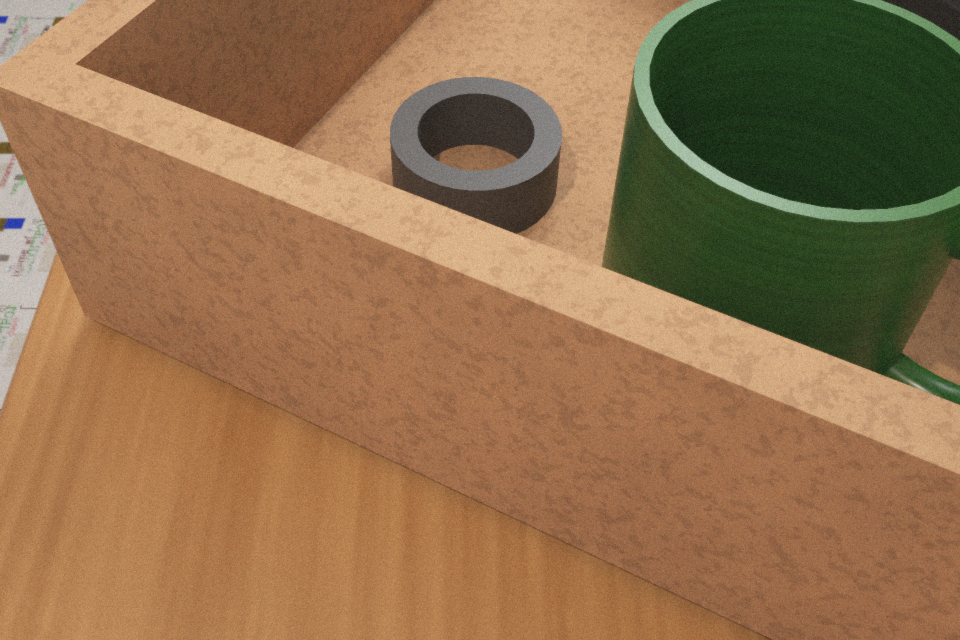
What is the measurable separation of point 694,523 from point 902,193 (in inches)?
3.77

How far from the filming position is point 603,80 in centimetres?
32.9

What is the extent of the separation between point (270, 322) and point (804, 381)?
0.11 meters

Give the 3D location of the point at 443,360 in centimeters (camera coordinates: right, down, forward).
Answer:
(-0.7, 0.8, 20.2)

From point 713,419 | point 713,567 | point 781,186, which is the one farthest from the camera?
point 781,186

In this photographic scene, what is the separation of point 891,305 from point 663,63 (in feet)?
0.23

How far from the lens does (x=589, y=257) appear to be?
0.919 feet

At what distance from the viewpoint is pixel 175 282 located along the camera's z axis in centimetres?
23.2

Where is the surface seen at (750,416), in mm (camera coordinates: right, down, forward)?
(44, 16, 169)

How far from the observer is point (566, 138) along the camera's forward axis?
1.019 feet

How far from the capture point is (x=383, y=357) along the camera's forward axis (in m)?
0.21

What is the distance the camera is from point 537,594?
0.737 feet

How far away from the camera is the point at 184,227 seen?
213mm

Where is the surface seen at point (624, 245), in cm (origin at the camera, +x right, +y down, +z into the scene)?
(3.1, -1.6, 22.2)

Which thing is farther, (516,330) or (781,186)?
(781,186)

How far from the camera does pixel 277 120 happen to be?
292mm

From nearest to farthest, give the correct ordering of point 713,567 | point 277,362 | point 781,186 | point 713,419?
1. point 713,419
2. point 713,567
3. point 277,362
4. point 781,186

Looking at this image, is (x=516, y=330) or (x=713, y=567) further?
(x=713, y=567)

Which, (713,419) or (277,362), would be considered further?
(277,362)

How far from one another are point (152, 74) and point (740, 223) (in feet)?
0.45

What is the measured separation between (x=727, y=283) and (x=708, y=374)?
0.04 meters

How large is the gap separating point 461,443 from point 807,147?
11.2 cm

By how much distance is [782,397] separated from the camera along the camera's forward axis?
0.16 m
